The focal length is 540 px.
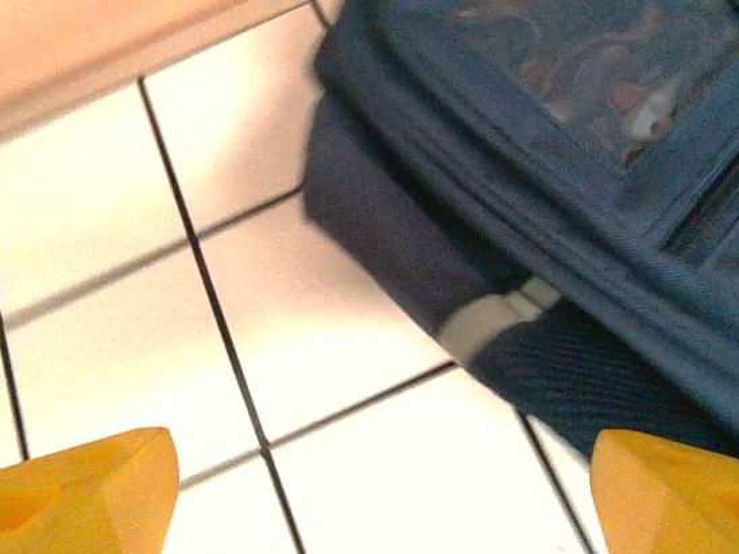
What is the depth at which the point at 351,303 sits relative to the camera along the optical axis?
9.05 inches

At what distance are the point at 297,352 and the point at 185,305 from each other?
0.186 feet

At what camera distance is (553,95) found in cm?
18.6

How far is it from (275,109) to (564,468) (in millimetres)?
204

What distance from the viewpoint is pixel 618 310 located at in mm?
167

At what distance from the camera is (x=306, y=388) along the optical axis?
0.223m

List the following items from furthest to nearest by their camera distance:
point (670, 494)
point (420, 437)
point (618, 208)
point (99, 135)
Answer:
point (99, 135)
point (420, 437)
point (618, 208)
point (670, 494)

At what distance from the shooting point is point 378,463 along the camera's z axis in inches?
8.35

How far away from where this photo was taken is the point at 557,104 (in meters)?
0.185

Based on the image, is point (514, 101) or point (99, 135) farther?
point (99, 135)

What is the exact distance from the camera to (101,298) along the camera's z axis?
24.7 centimetres

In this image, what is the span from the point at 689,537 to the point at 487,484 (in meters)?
0.145

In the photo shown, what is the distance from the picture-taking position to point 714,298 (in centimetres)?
15.5

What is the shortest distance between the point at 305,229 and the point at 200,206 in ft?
0.175

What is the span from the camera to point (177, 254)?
9.73 inches

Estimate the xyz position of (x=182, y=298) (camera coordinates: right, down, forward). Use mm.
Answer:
(-84, 10, 241)

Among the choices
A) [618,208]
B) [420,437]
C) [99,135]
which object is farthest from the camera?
[99,135]

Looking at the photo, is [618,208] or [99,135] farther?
[99,135]

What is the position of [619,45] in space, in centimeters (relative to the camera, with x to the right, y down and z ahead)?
(9.0, -8.4, 18.7)

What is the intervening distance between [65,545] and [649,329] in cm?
15.9

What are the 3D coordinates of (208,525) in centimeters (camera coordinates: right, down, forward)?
(-6.4, 9.9, 21.5)

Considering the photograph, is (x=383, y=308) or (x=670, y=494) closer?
(x=670, y=494)

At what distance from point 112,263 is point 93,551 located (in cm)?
20.4
